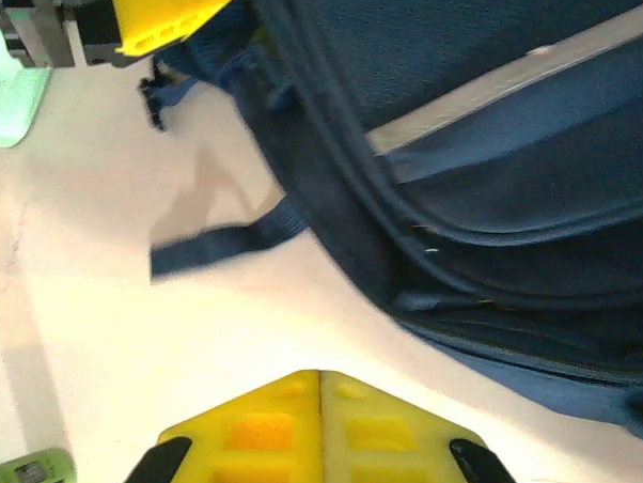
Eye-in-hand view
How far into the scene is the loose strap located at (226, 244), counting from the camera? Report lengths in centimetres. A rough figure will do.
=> Approximately 28 cm.
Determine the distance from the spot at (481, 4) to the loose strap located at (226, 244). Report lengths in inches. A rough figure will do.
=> Approximately 8 in.
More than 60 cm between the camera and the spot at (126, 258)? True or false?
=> False.
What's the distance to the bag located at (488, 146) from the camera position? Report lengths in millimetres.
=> Approximately 146 mm.
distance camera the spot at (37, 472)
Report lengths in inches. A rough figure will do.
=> Approximately 12 in.
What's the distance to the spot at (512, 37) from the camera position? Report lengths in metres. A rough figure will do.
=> Approximately 0.15 m.
